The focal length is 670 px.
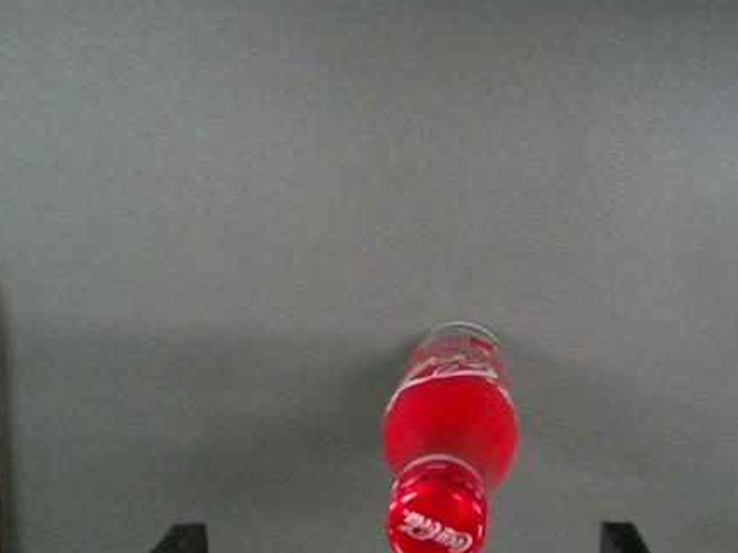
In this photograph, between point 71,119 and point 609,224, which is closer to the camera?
point 609,224

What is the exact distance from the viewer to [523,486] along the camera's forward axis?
14.20 inches

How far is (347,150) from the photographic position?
0.36m

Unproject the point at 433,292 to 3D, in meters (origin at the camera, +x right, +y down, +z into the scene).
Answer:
(0.035, 0.009, 0.358)

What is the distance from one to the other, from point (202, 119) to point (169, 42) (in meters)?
0.04

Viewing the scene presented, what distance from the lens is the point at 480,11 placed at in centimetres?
34.2

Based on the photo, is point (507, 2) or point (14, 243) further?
point (14, 243)

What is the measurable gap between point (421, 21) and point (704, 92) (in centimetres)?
15.0

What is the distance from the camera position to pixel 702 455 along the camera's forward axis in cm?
34.6

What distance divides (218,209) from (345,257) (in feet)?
0.24

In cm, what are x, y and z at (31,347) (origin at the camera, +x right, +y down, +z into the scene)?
(-18.8, 4.0, 39.0)

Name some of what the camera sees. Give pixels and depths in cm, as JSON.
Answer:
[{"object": "coke bottle", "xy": [449, 448], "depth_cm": 20.8}]

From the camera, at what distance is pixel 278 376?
0.37 metres

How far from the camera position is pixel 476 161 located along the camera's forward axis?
348mm

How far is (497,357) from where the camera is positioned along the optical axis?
1.068 ft

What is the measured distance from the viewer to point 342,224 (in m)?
0.36

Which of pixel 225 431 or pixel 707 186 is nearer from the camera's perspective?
pixel 707 186

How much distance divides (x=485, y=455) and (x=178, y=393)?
220 mm
